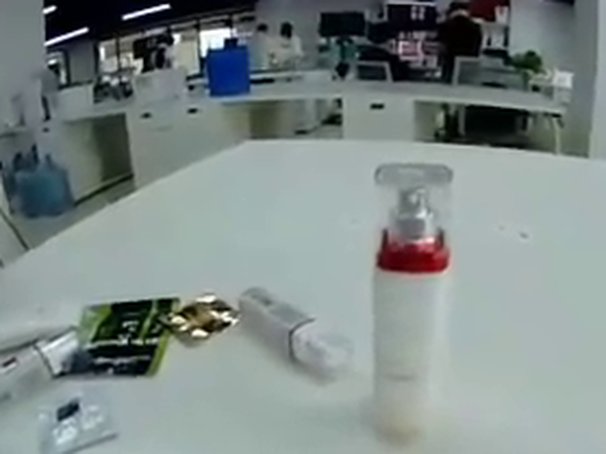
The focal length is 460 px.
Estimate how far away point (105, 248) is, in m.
0.57
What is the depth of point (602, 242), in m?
0.55
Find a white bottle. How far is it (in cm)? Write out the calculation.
Pixel: (413, 246)
Edges: (374, 302), (445, 303)
Apparent size = √((445 - 374)² + (303 - 302)²) = 71 px
Physical size ≈ 3.8 cm
Distance from the camera = focal length · physical size / apparent size = 460 · 3.8 / 71 = 24.6 cm
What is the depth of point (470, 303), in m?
0.43
